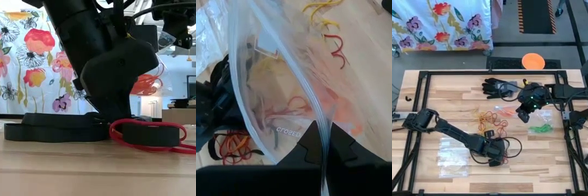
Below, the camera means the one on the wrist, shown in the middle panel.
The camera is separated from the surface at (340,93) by 29 cm.
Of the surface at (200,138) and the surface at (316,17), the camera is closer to the surface at (200,138).
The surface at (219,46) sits 41 cm from the camera.
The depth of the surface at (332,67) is 30 cm.
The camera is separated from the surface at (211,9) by 44 cm.
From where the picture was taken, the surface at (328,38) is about 31 cm away.
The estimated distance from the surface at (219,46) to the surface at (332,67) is 27 cm.
